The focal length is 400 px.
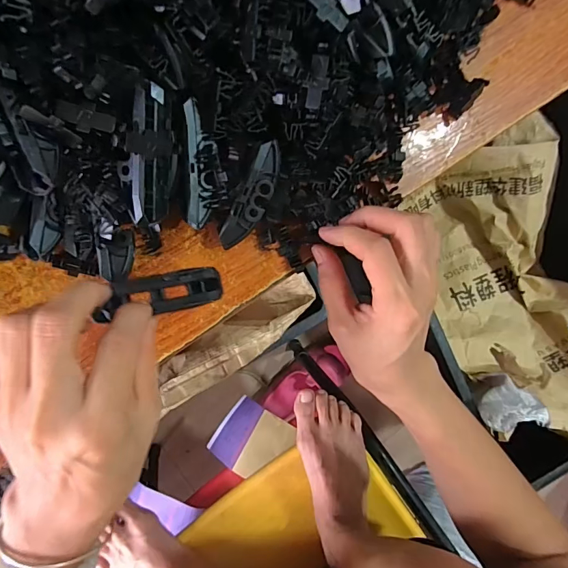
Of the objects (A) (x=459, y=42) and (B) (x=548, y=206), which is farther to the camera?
(B) (x=548, y=206)

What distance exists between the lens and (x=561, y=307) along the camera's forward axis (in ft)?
2.538

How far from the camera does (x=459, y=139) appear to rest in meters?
0.290

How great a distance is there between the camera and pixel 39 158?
18.5 centimetres

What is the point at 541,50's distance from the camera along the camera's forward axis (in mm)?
298

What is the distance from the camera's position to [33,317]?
0.538ft

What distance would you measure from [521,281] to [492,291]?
0.255 ft

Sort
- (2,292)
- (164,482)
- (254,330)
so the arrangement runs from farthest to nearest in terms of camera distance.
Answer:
1. (164,482)
2. (254,330)
3. (2,292)

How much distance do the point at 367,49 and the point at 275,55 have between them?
67 millimetres

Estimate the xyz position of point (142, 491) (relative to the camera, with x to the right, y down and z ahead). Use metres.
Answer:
(-0.200, 0.292, 0.563)

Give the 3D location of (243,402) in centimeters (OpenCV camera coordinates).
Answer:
(-6.3, 18.3, 61.8)

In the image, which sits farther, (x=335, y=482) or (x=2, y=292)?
(x=335, y=482)

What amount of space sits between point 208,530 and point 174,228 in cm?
39.1

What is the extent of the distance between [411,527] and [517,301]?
1.748 feet

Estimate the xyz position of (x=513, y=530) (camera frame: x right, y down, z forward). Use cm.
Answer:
(16.6, 17.8, 29.0)

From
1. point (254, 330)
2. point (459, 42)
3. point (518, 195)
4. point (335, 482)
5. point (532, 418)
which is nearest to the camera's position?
point (459, 42)

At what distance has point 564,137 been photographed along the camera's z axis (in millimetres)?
707

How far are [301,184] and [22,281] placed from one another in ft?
0.603

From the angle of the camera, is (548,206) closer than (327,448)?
No

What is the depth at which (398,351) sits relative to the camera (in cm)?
23.5

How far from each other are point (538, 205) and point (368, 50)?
2.143 feet

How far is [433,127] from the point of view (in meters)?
0.283

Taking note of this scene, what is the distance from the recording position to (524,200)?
0.731m
